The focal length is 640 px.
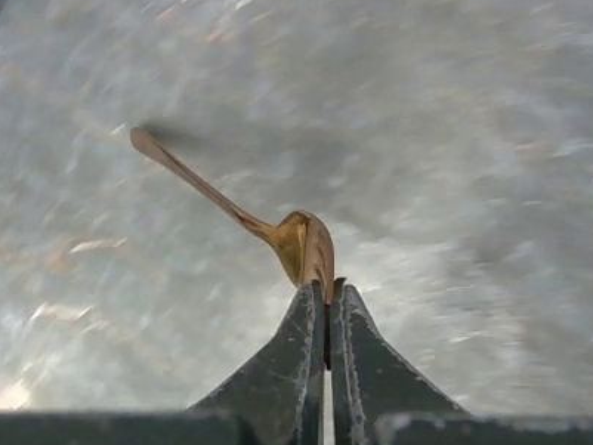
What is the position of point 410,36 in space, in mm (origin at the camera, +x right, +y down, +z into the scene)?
(46, -75, 256)

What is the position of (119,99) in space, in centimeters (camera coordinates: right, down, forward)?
(-8.8, -6.1, 32.6)

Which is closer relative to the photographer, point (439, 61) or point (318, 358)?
point (318, 358)

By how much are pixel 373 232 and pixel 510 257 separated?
56 mm

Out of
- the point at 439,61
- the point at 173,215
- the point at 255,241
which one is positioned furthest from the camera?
the point at 173,215

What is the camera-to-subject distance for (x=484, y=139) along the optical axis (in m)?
0.241

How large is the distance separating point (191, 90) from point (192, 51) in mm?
19

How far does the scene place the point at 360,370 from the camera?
0.304 feet

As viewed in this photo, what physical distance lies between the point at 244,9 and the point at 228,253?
11.1cm

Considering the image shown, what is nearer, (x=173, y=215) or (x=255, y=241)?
(x=255, y=241)

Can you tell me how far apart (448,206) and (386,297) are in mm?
45

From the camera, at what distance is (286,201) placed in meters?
0.280

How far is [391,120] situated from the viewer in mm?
259

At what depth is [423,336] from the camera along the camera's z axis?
24.9cm

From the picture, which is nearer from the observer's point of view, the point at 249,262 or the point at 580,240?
the point at 580,240

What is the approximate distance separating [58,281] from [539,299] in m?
0.240

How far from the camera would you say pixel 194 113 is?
30.4 centimetres

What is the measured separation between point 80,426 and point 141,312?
288 millimetres

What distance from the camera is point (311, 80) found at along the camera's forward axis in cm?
27.7

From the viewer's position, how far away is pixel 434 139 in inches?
9.86

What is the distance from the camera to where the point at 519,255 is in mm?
233

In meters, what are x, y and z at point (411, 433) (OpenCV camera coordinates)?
(0.006, 0.011, 0.034)

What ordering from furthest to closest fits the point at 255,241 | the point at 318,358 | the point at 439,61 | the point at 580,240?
the point at 255,241
the point at 439,61
the point at 580,240
the point at 318,358
